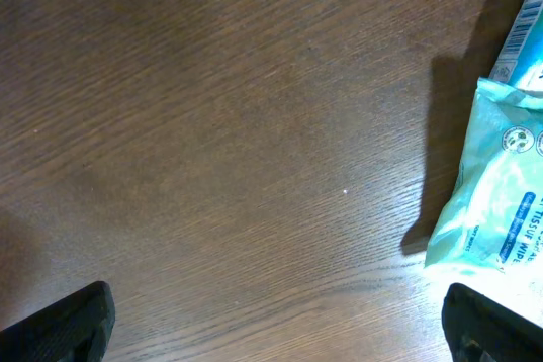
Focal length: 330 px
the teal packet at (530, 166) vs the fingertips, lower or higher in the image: higher
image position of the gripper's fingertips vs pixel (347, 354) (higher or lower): higher
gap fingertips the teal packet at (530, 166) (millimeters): 159
